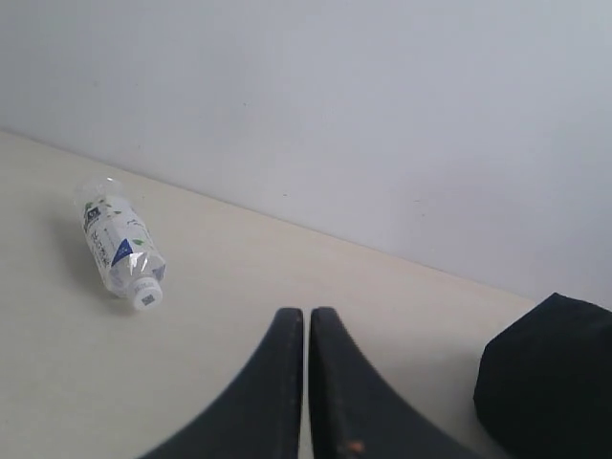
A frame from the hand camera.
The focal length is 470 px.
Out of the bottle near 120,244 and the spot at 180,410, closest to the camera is the spot at 180,410.
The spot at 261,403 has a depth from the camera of 2.9 in.
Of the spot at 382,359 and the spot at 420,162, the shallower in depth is the spot at 382,359.
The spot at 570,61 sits 22.9 in from the camera.
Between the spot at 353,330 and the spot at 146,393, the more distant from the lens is the spot at 353,330.
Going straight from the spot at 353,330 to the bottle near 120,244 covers 11.0 in.
